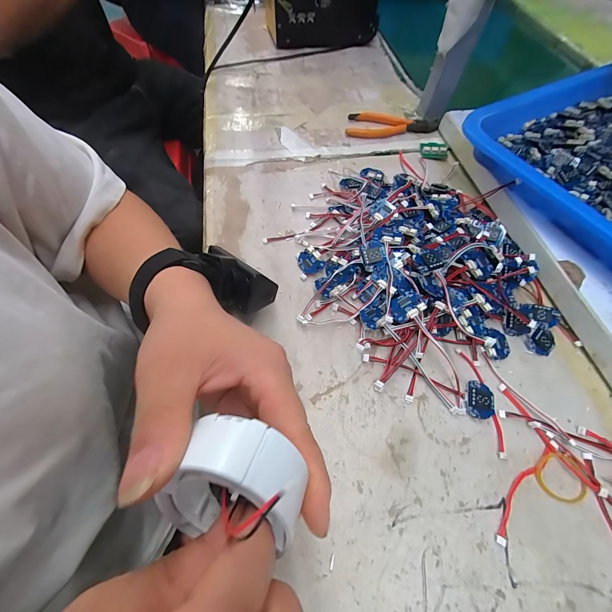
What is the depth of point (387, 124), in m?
0.409
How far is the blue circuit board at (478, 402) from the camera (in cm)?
23.1
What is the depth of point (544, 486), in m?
0.205
